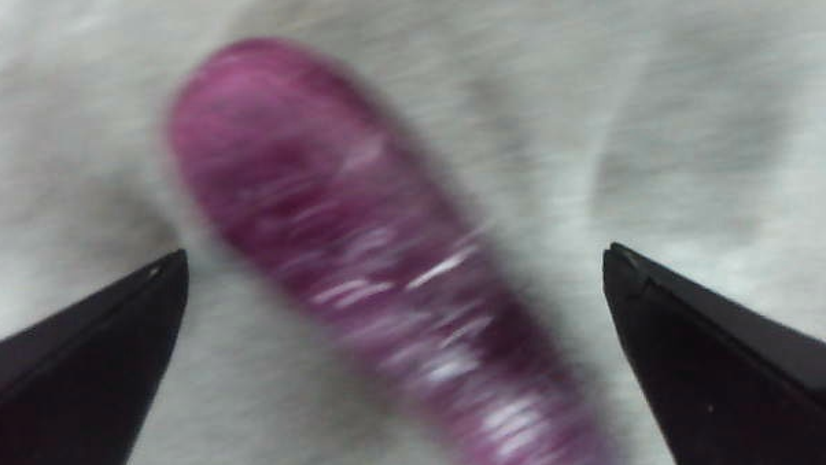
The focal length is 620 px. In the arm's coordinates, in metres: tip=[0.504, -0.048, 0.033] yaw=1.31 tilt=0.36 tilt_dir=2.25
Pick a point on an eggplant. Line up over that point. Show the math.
Eggplant: pixel (373, 264)
Spot straight below the gripper: (396, 267)
Offset right in the image: about -0.008 m
Offset up in the image: about 0.007 m
Image right, in the arm's axes = (cos(yaw), sin(yaw)) = (cos(1.31), sin(1.31)) = (0.258, 0.966)
Image up, in the arm's axes = (-sin(yaw), cos(yaw)) = (-0.966, 0.258)
Move = offset right * image right + offset up * image up = -0.008 * (0.258, 0.966) + 0.007 * (-0.966, 0.258) = (-0.009, -0.006) m
New position = tip + move = (0.504, -0.048) + (-0.009, -0.006) = (0.495, -0.054) m
Length of the move = sqrt((-0.009)^2 + (-0.006)^2) = 0.011 m
Lined up before moving (within 0.02 m)? 0.011 < 0.02, so yes
